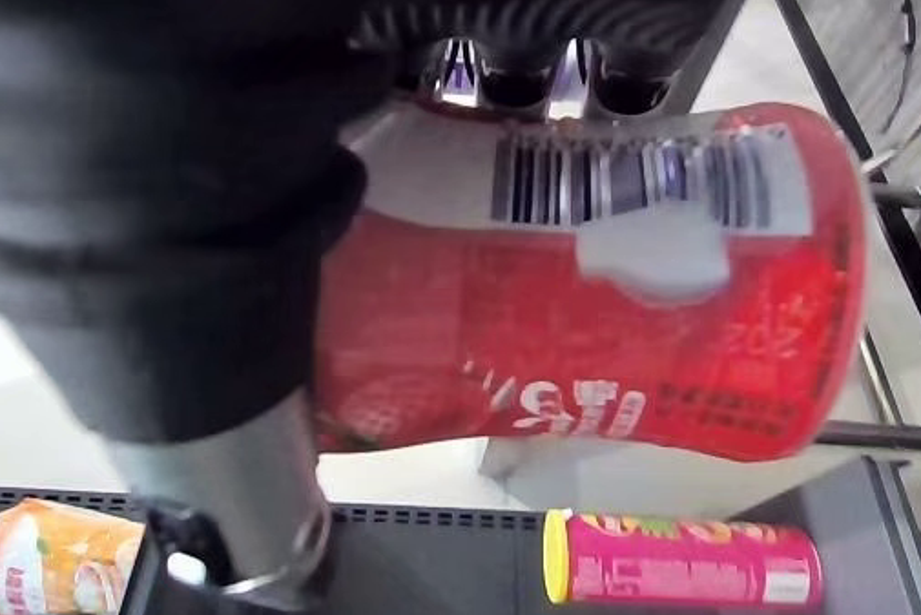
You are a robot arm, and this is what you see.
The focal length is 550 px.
**real length of the red canister located at column 646, row 561?**
23.2 cm end to end.

**Hey, which is nearer the camera, the barcode located at column 557, row 183 or the red canister located at column 646, row 561?**
That would be the barcode.

